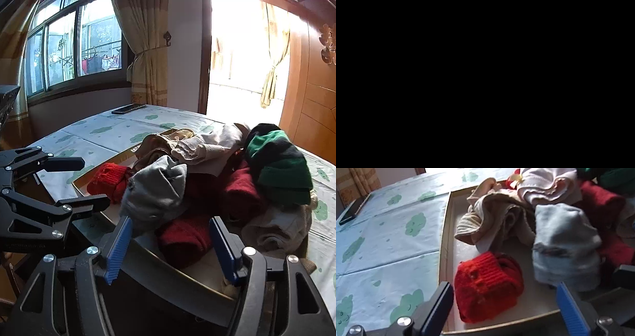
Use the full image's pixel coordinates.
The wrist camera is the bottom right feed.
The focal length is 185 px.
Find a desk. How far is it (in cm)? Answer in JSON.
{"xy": [369, 242], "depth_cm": 26.6}
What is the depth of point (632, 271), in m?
0.102
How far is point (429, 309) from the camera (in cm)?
8.2
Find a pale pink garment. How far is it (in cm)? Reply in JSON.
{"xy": [547, 177], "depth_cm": 20.3}
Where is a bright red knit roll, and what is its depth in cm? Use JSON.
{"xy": [486, 287], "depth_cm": 14.2}
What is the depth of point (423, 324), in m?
0.071
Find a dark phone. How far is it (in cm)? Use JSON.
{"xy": [354, 211], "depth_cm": 37.8}
